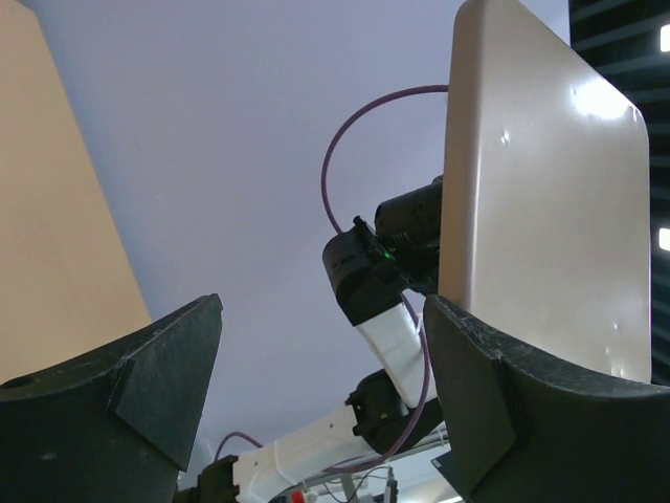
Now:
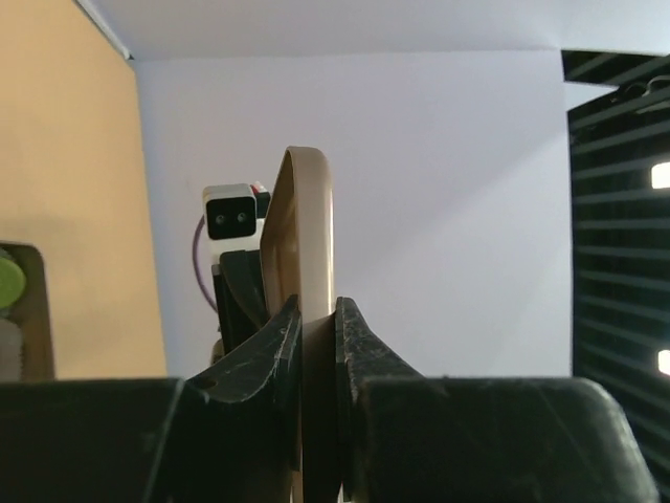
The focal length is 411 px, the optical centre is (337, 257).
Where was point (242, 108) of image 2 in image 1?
[179, 42]
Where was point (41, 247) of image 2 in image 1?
out of view
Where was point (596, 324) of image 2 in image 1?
hidden
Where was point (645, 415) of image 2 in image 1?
hidden
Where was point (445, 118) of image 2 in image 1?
[422, 19]
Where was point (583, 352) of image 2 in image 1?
hidden
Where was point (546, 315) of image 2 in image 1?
hidden
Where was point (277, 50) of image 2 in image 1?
out of view
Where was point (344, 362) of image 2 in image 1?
on the gripper
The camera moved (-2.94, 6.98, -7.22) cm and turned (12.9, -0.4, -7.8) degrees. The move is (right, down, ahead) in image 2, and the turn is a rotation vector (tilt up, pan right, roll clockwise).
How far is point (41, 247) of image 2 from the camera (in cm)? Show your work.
In image 1: out of view, so can't triangulate
Depth by eye ≈ 42.6 cm
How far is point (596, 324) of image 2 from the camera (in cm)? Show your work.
In image 1: hidden, so can't triangulate
Depth by eye ≈ 278.3 cm
